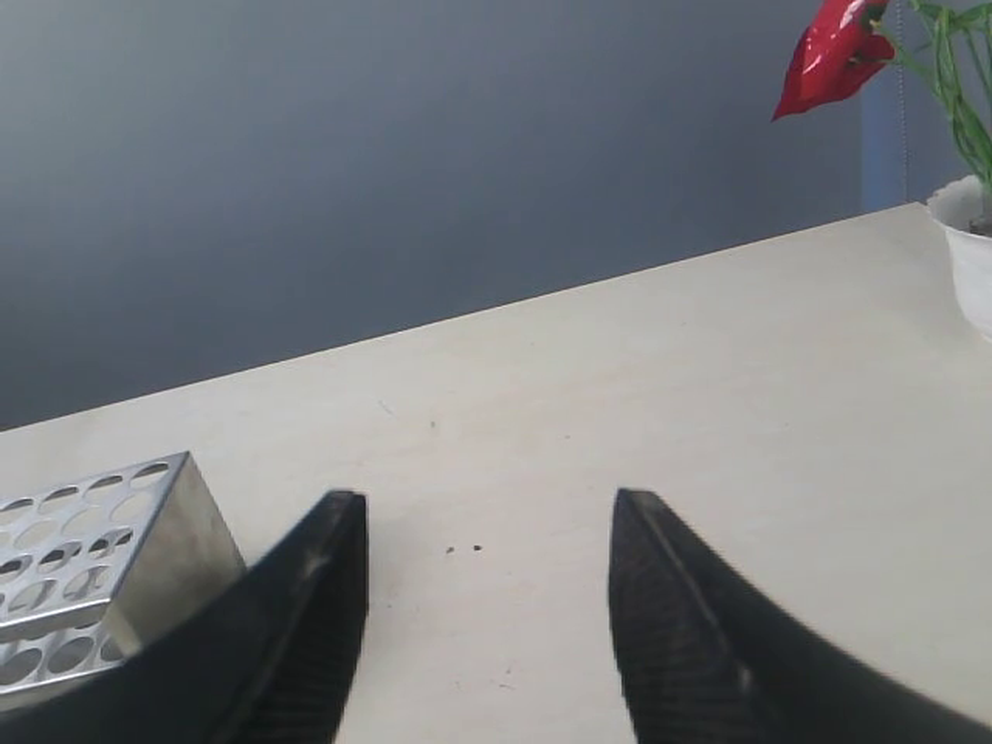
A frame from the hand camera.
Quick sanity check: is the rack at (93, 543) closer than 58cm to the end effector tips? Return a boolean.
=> True
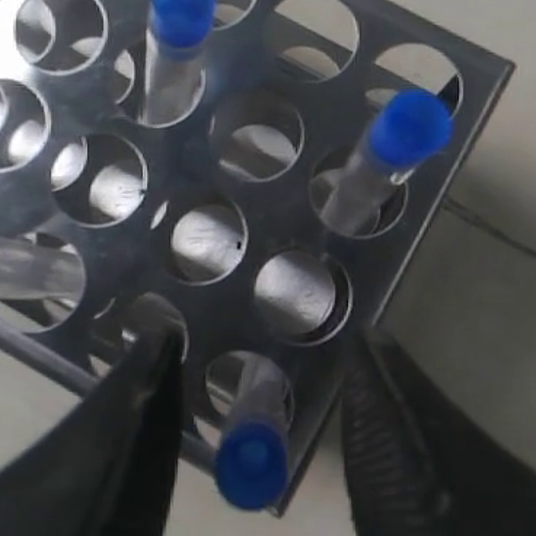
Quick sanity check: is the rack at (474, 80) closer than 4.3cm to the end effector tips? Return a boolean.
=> False
